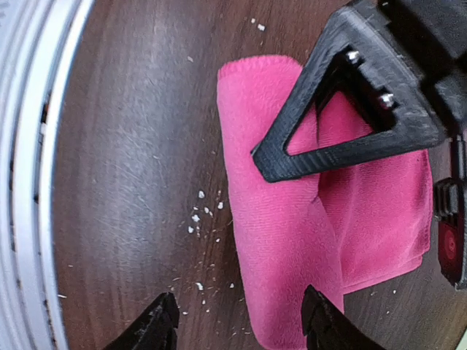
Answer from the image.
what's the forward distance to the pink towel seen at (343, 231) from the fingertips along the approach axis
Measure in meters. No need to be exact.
0.05 m
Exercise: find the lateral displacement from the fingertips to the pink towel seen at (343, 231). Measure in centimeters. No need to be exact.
6 cm to the right
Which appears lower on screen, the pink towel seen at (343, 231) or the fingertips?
the fingertips
